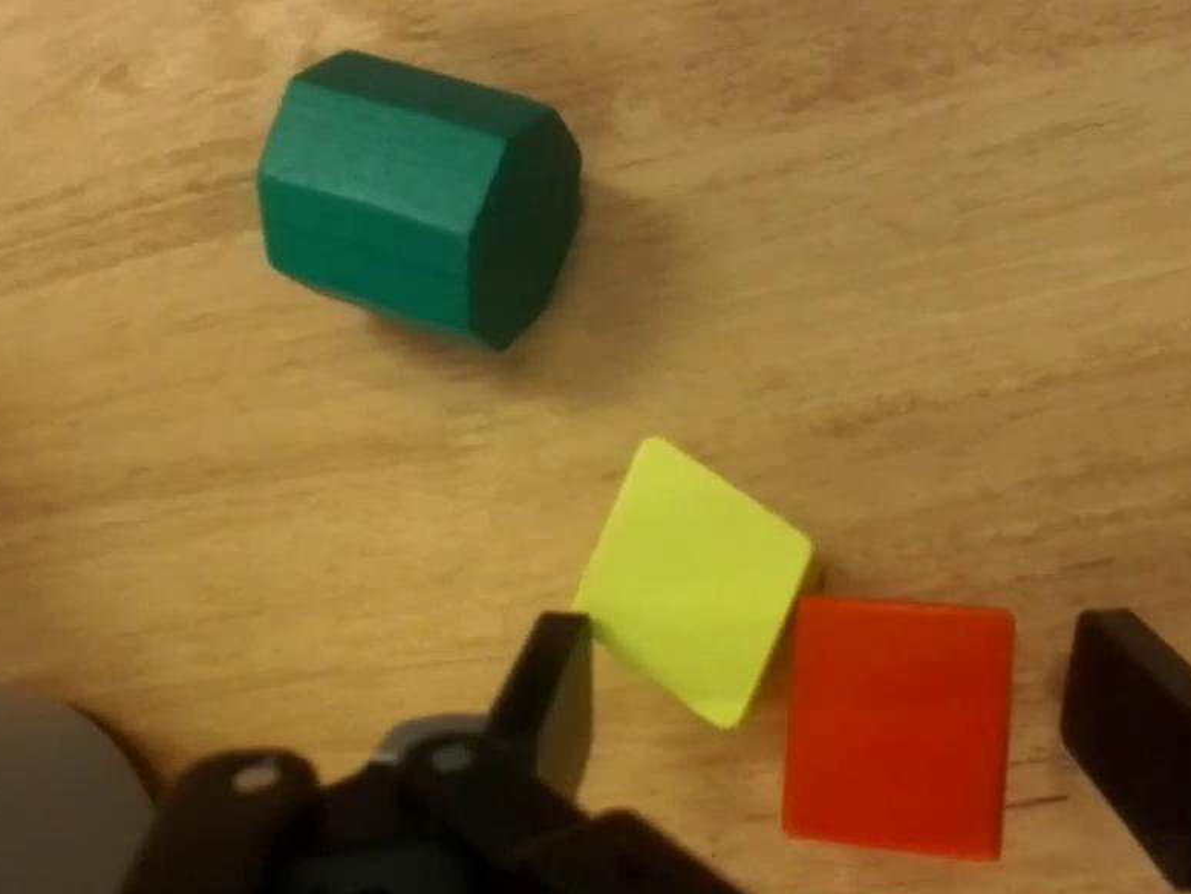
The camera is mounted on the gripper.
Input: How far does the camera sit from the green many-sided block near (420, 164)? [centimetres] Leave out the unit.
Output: 16.2
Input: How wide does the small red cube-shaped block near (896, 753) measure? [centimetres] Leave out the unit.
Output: 2.8
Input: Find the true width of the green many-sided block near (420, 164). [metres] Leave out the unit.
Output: 0.050
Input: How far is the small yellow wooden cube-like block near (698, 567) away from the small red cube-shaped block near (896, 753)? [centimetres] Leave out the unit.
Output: 3.6
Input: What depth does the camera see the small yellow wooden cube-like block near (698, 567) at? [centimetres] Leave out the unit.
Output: 15.6
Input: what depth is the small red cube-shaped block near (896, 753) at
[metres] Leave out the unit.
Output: 0.146
